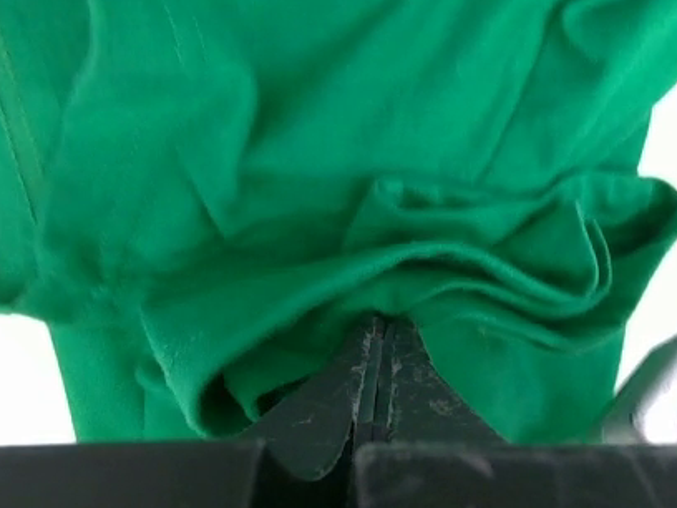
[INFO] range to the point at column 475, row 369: 18.4cm
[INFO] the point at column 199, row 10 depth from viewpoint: 14.4cm
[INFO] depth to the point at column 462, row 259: 16.4cm
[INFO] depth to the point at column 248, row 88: 15.0cm
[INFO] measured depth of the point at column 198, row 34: 14.4cm
